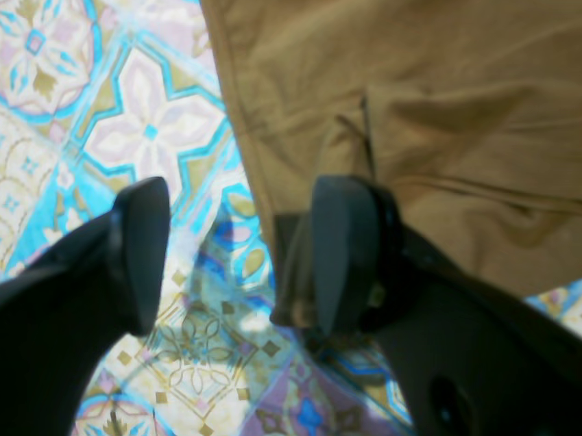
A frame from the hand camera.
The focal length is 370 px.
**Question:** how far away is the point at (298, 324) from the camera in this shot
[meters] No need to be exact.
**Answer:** 0.20 meters.

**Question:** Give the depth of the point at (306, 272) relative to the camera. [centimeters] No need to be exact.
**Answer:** 19 centimeters.

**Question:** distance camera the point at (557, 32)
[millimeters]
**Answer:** 172 millimeters.

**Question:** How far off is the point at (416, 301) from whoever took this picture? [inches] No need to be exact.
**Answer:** 3 inches.

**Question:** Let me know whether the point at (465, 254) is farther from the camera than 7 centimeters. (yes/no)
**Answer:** Yes.

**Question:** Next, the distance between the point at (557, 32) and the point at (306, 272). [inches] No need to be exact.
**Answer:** 6 inches.

